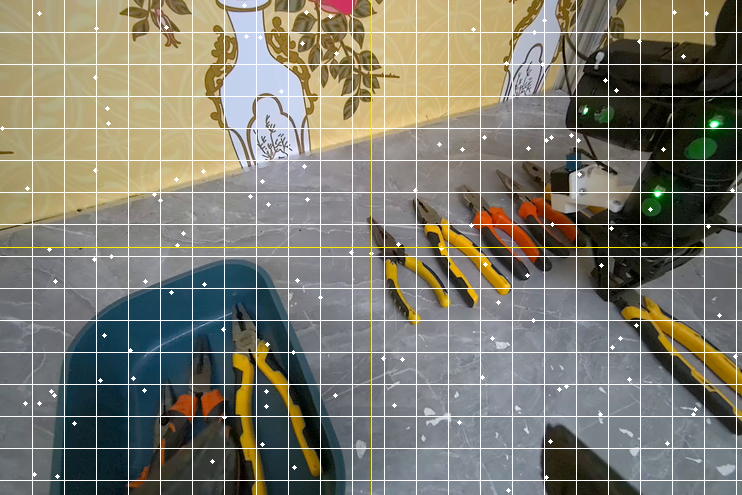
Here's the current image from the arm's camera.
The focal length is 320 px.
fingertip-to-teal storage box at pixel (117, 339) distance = 31cm
